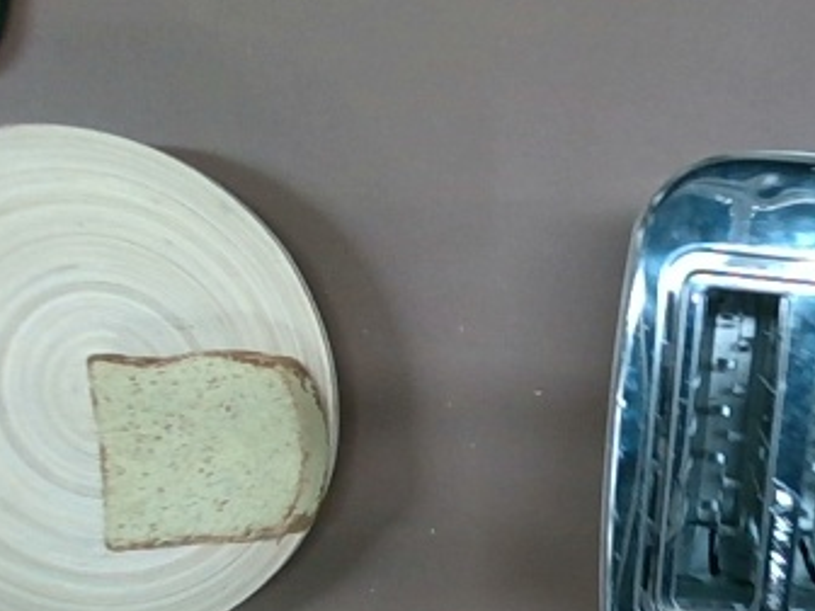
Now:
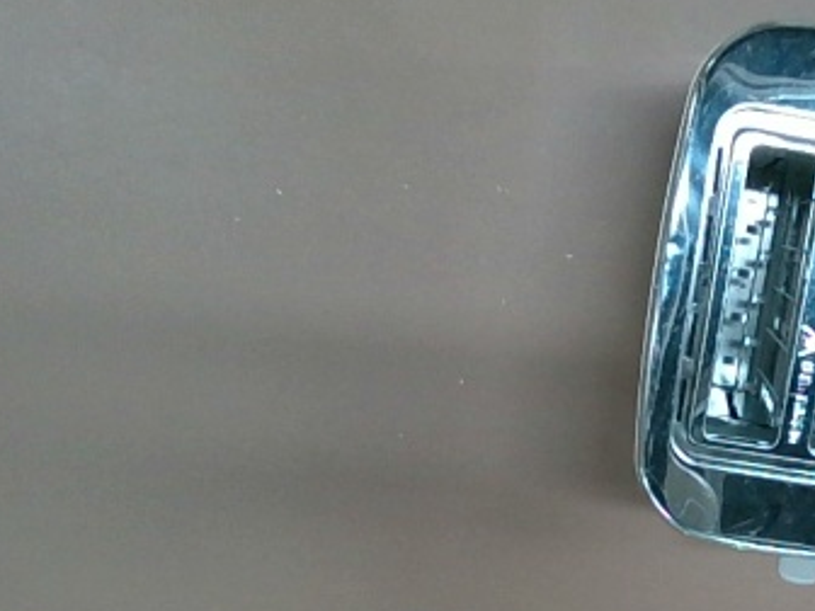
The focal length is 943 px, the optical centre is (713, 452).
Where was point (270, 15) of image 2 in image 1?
[216, 168]
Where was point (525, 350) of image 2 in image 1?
[496, 494]
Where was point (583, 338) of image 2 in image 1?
[557, 478]
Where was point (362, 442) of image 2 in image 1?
[330, 600]
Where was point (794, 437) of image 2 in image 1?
[774, 602]
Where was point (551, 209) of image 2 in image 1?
[516, 346]
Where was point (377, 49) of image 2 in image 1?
[326, 194]
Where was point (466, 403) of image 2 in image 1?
[438, 554]
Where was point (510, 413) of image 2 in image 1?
[484, 561]
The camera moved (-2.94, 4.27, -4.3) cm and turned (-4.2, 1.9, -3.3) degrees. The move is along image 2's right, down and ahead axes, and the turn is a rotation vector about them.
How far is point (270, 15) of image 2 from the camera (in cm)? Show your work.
Match in image 1: (216, 168)
Lens distortion: small
Corrected for the turn = (216, 168) rotated by (4.2, -1.9, 3.3) degrees = (181, 54)
Disparity in x = 181 − 270 = -89 px
Pixels from centre = 181 − 713 = -532 px
Depth = (focal length × move right − pixels from centre × move ahead) / disparity = (943 × (-2.94) − (-532) × (-4.3)) / (-89) = (-2772.42 − 2287.6) / (-89) = -5060.02 / (-89) = 56.9 cm
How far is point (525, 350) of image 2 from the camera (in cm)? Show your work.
Match in image 1: (496, 494)
Lens distortion: small
Corrected for the turn = (496, 494) rotated by (4.2, -1.9, 3.3) degrees = (463, 411)
Disparity in x = 463 − 525 = -62 px
Pixels from centre = 463 − 713 = -250 px
Depth = (focal length × move right − pixels from centre × move ahead) / disparity = (943 × (-2.94) − (-250) × (-4.3)) / (-62) = (-2772.42 − 1075) / (-62) = -3847.42 / (-62) = 62.1 cm
